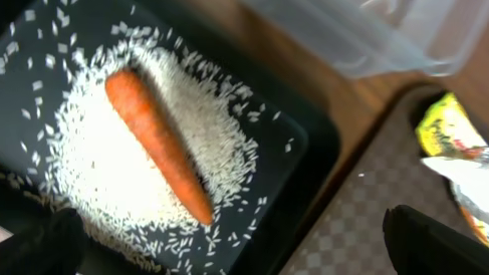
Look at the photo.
Q: Hey, quick question: would the carrot be narrow enough for the gripper if the fingers open to 1 cm?
A: No.
Q: which way must the carrot travel sideways to end up centred in the photo?
A: Right.
